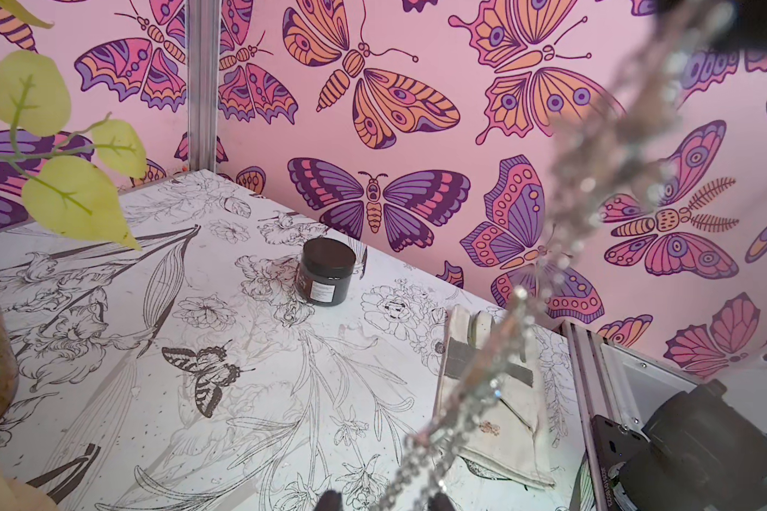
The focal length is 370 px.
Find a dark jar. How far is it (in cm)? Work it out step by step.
Location: (326, 264)
Opposite edges: (317, 305), (332, 238)
Apparent size = sqrt((332 - 317)^2 + (305 - 238)^2) = 69 px
Physical size: about 8.6 cm
Depth = focal length * physical size / apparent size = 370 * 8.6 / 69 = 46.1 cm
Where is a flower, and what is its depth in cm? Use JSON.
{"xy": [203, 312], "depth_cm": 41.9}
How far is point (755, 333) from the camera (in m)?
0.57
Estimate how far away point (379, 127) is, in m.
0.59
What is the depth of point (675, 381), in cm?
60.8
